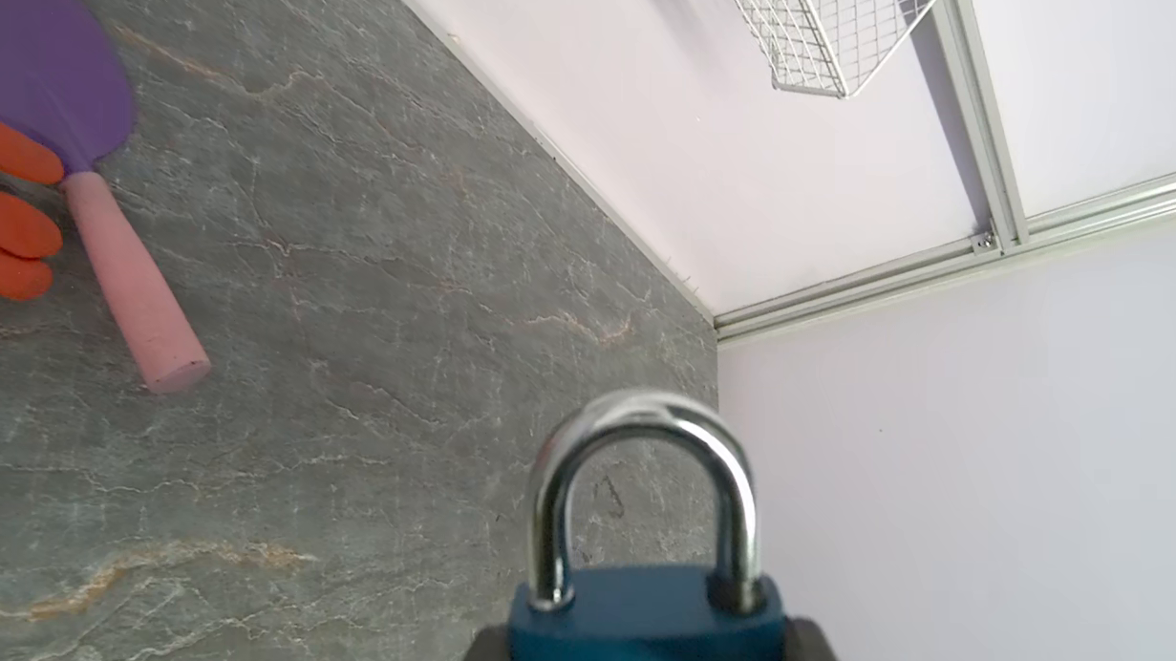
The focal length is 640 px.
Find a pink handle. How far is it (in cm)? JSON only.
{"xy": [159, 334], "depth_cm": 28.9}
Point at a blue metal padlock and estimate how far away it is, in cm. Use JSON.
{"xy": [650, 652], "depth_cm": 8.3}
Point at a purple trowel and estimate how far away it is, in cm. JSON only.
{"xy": [19, 48], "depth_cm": 29.4}
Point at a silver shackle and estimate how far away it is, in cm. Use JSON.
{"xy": [630, 414], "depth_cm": 8.7}
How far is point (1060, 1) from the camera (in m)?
0.54
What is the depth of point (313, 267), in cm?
40.3
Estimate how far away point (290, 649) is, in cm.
33.4
